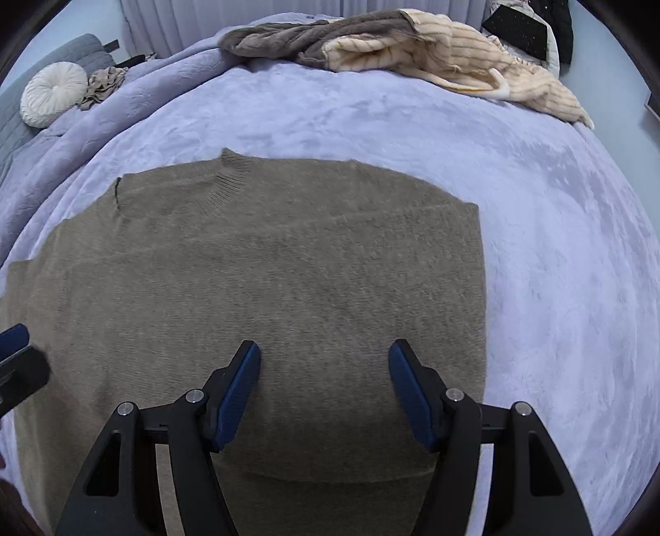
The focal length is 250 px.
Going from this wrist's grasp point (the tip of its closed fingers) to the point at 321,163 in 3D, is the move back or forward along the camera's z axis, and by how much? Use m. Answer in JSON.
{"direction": "forward", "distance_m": 0.038}

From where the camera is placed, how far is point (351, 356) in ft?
0.371

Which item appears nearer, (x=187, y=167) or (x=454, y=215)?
(x=454, y=215)

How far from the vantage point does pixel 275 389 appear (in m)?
0.111

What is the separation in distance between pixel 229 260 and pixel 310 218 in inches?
2.09

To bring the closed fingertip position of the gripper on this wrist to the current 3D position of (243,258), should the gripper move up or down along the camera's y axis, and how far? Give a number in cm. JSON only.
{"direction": "up", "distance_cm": 4.9}

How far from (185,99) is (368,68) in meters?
0.290

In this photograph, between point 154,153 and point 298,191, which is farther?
point 154,153

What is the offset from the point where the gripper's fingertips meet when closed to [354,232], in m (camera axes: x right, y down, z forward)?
(0.016, -0.064, 0.009)

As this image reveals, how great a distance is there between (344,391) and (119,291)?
0.519ft

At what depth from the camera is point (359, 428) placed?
101 millimetres

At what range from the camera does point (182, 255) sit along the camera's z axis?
14.3cm

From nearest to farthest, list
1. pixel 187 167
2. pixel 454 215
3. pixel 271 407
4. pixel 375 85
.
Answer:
pixel 271 407
pixel 454 215
pixel 187 167
pixel 375 85

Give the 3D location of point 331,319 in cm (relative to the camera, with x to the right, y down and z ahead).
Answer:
(0.4, 1.8, 11.8)

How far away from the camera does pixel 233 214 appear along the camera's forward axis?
0.161 m

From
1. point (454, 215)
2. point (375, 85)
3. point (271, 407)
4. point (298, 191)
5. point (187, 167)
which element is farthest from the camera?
point (375, 85)

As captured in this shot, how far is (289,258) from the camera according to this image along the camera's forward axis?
13.3cm

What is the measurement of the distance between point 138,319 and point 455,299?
0.594 feet

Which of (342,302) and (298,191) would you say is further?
(298,191)

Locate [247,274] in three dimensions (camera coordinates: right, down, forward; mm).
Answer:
(-41, -4, 133)

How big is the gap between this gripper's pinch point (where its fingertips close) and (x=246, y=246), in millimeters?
73

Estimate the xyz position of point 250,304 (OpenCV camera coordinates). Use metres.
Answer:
(-0.037, 0.012, 0.125)

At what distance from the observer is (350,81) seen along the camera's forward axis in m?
0.242

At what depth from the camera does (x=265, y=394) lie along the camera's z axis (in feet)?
0.362

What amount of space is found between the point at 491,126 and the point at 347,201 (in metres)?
0.209

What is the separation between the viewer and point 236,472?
0.093 m

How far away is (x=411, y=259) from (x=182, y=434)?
0.411 feet
